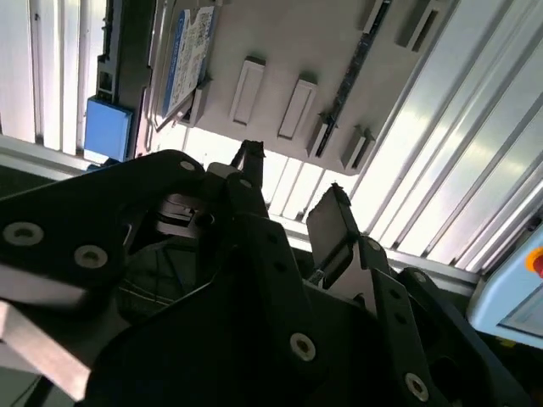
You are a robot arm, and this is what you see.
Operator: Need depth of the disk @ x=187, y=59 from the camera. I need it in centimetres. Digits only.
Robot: 20.7
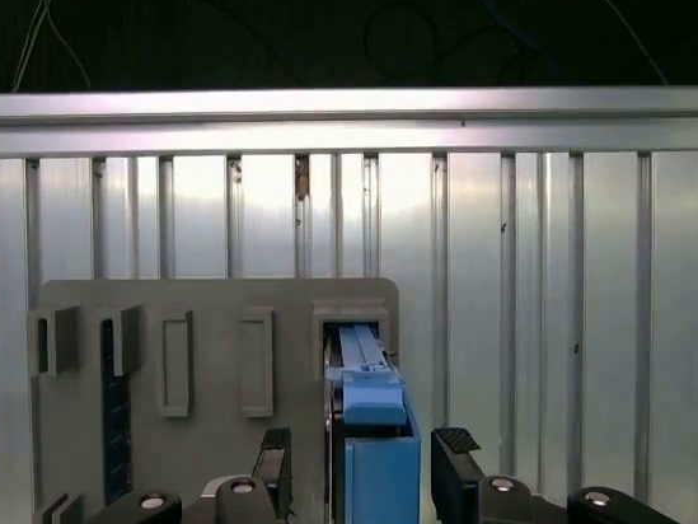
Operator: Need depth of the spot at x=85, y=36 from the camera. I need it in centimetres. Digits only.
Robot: 107.7
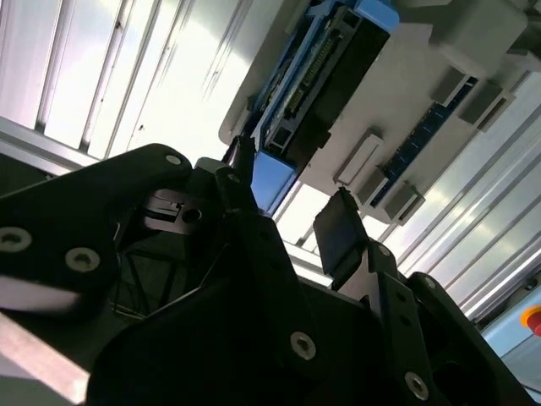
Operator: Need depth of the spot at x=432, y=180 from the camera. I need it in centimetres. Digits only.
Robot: 34.0
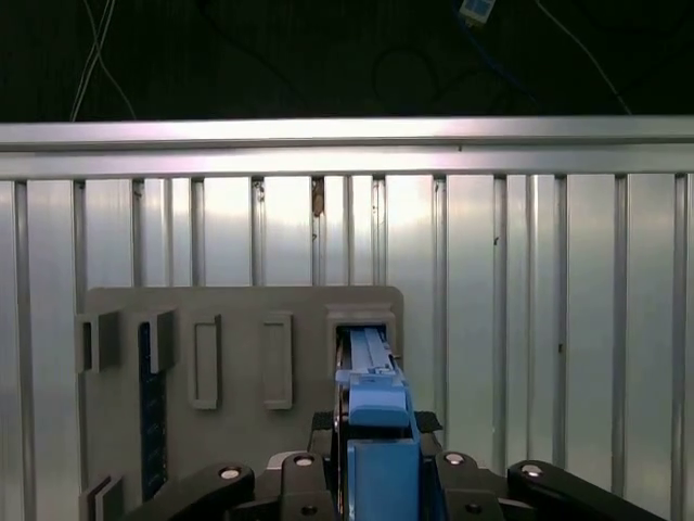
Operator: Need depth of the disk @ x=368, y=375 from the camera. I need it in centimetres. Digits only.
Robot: 14.8
